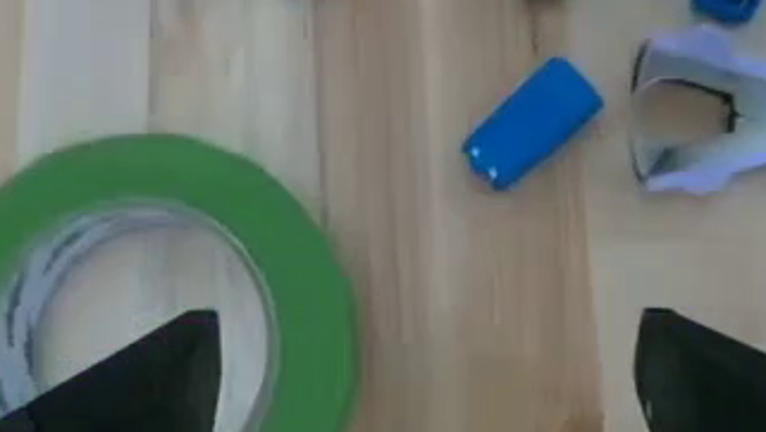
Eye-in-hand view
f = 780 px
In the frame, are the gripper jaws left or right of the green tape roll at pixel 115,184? right
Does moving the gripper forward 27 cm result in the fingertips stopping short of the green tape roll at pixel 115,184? Nope
